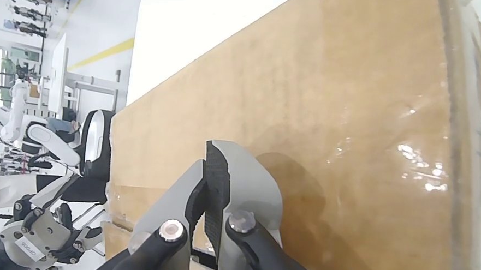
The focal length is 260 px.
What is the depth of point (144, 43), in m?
0.689
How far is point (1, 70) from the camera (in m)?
6.329
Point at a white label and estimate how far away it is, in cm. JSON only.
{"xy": [22, 242], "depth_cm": 30.5}
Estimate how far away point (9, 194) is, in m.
1.878
